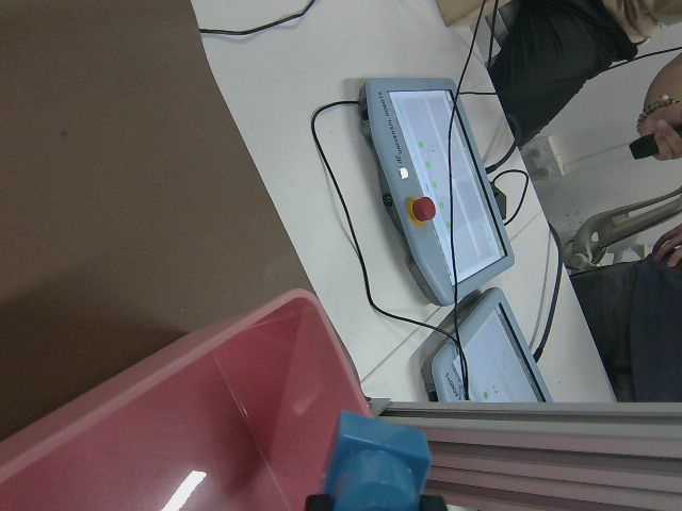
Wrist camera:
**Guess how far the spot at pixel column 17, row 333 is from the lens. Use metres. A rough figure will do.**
0.24 m

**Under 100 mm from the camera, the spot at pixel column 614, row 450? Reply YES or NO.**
NO

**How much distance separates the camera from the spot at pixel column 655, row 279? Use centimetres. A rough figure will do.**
98 cm

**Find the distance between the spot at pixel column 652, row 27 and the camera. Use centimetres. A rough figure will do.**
115 cm

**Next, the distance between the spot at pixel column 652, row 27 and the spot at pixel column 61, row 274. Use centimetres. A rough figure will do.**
137 cm

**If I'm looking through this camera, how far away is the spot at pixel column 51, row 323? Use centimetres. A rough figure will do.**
25 cm

